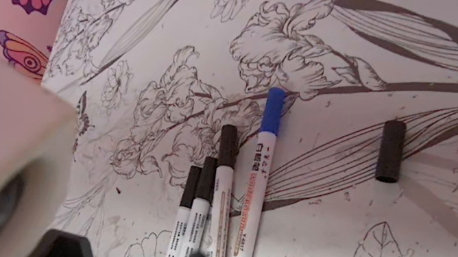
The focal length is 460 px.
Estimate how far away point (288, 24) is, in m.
0.38
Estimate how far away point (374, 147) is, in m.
0.30
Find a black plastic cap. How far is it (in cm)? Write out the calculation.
Location: (392, 134)
Endpoints: (385, 182), (397, 120)
Size in the image = √((397 - 385)² + (182 - 120)²) = 63 px
Actual size ≈ 3.7 cm
Depth = focal length × actual size / size in the image = 460 × 3.7 / 63 = 27.0 cm
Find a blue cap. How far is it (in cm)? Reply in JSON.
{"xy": [278, 94], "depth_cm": 35.1}
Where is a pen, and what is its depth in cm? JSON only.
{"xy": [245, 240], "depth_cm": 32.9}
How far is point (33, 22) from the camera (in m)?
0.74
